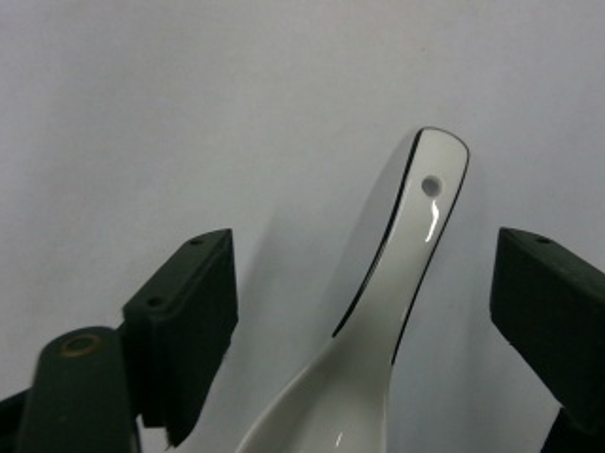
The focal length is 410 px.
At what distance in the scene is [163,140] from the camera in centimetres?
12.4

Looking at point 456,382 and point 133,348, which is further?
point 456,382

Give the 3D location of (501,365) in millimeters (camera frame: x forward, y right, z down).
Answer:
(120, 61, 42)

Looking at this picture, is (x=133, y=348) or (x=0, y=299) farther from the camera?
(x=0, y=299)

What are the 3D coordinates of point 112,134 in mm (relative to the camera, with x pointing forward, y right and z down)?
(124, -55, -27)

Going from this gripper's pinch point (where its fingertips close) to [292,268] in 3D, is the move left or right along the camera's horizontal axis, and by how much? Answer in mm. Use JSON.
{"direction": "left", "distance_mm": 21}

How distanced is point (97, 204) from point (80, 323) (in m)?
0.035

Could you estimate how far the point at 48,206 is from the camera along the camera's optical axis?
0.406 feet

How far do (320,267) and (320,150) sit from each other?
1.38 inches

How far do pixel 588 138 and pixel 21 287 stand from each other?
0.176 m

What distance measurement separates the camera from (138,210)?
0.123m

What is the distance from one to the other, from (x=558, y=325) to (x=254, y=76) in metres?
0.102

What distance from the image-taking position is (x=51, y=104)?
12.5 cm

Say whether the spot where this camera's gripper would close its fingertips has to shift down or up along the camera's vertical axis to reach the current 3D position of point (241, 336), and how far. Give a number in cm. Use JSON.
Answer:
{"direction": "down", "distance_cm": 2.5}

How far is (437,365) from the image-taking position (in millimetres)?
121

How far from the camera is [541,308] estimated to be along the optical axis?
0.078 m

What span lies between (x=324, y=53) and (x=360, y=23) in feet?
0.048

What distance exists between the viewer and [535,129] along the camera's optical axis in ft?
0.401

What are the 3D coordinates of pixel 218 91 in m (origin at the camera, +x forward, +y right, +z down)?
(0.124, -0.025, -0.040)

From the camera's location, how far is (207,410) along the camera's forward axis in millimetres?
121

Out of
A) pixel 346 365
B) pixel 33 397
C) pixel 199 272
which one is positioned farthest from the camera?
pixel 346 365

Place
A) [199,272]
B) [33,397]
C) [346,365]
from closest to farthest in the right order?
[33,397] → [199,272] → [346,365]

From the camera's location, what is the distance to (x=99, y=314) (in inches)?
4.82

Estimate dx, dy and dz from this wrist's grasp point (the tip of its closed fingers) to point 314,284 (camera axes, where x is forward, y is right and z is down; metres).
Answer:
(0.009, -0.014, 0.009)

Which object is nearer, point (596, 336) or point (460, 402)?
point (596, 336)

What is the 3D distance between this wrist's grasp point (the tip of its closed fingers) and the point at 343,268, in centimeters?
1.2

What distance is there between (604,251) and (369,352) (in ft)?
0.264
